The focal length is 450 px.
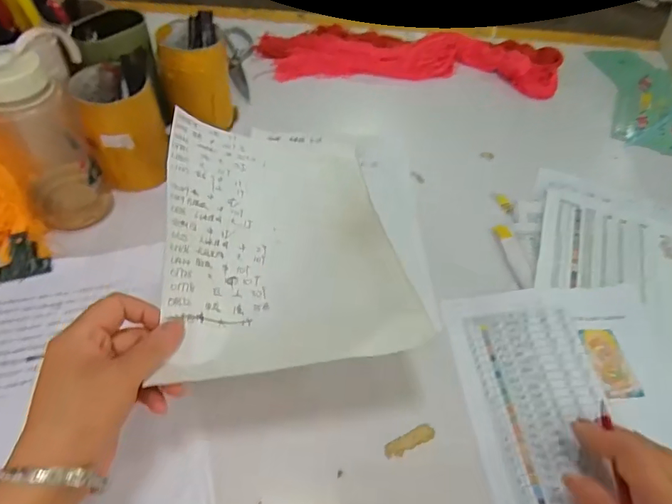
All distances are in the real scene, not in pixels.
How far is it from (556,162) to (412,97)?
0.231 metres

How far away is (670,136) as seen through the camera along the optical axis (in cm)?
66.4

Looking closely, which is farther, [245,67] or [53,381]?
[245,67]

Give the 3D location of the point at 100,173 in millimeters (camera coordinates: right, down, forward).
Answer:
(-255, -85, 493)

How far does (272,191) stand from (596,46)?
68.4cm

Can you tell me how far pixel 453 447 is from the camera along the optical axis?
15.03 inches

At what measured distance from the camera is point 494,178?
1.949ft

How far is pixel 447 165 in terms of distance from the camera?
0.609m

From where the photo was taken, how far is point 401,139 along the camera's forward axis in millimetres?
645

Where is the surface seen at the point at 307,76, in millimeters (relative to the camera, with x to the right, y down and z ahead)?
(-46, -279, 724)

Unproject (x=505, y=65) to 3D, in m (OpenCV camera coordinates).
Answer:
(0.275, -0.303, 0.737)

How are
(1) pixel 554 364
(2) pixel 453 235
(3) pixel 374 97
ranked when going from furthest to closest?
(3) pixel 374 97
(2) pixel 453 235
(1) pixel 554 364

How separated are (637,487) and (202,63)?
1.940 ft

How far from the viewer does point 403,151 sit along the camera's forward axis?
0.629 metres

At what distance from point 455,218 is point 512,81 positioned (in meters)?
0.317

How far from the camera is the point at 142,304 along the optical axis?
0.345 meters

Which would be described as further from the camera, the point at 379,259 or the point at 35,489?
the point at 379,259

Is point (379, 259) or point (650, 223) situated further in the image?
point (650, 223)

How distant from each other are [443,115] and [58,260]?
0.539 m

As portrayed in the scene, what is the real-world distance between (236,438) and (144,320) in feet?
0.402

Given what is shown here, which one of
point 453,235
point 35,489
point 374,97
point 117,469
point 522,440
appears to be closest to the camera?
point 35,489

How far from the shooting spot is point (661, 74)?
77.6cm

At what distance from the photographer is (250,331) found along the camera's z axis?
36.9 centimetres
